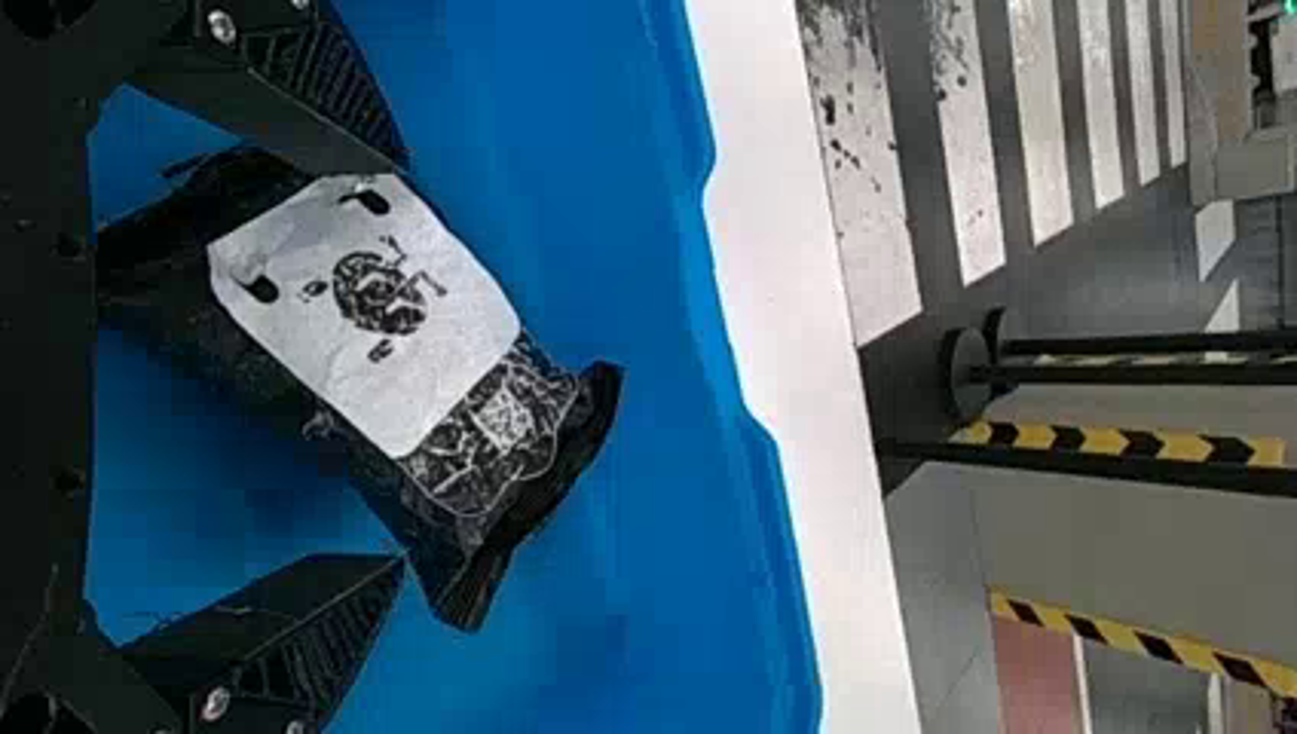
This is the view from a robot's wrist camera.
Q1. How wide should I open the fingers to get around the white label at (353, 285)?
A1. ~62 mm

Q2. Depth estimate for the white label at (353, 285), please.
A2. ~159 mm

